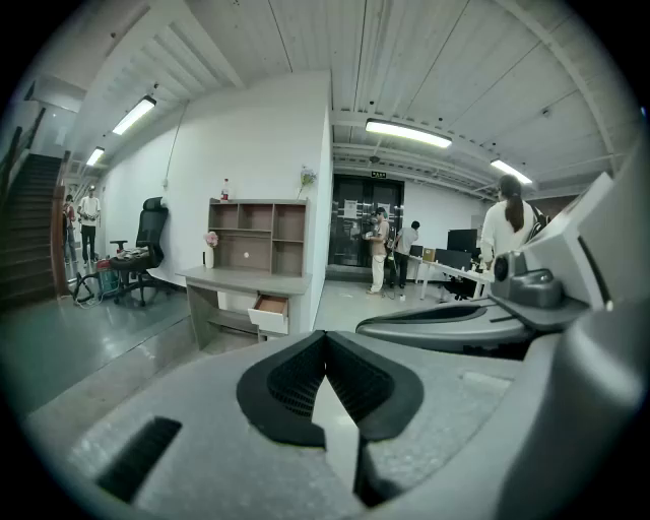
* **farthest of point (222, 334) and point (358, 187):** point (358, 187)
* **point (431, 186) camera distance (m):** 3.49
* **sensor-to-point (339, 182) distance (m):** 3.73
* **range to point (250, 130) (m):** 1.14
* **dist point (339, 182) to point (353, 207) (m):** 0.76
